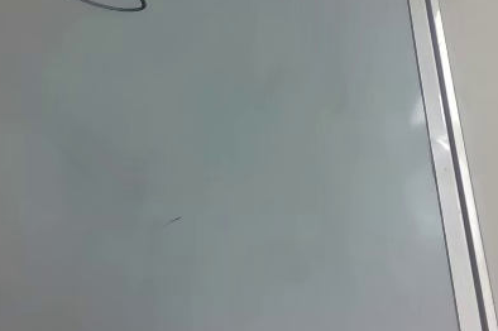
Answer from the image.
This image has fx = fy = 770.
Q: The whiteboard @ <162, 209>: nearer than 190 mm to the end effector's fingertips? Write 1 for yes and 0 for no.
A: 0
